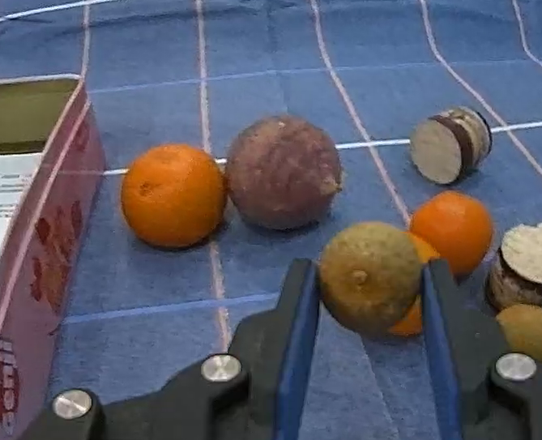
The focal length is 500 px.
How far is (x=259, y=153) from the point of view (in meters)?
0.192

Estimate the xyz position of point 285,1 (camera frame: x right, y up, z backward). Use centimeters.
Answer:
(0.7, 16.3, -34.7)

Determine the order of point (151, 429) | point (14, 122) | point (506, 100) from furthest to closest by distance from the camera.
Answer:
point (506, 100) > point (14, 122) > point (151, 429)

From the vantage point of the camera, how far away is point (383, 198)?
0.758 feet

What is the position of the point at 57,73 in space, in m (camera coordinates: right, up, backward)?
(-0.160, 0.099, -0.328)

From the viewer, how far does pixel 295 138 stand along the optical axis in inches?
7.65

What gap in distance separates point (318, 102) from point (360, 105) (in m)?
0.026

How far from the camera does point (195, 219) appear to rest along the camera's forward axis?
0.198 meters

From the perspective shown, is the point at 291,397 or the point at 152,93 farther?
the point at 152,93

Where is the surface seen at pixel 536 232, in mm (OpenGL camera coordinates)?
(101, -7, -170)

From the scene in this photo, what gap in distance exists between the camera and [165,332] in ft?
0.588

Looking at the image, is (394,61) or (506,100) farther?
(394,61)

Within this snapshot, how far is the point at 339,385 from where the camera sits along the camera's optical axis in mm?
160

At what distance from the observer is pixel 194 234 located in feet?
0.663

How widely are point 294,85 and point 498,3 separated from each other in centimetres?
20.2

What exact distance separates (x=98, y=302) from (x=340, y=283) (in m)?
0.118

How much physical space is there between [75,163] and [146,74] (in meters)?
0.136

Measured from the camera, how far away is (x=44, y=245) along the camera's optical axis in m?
0.175

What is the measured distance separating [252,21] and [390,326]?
28.9 cm

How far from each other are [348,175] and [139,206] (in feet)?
0.347

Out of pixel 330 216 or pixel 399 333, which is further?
pixel 330 216

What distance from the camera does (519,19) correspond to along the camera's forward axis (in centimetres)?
35.6

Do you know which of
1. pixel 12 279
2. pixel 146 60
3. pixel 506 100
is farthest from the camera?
pixel 146 60
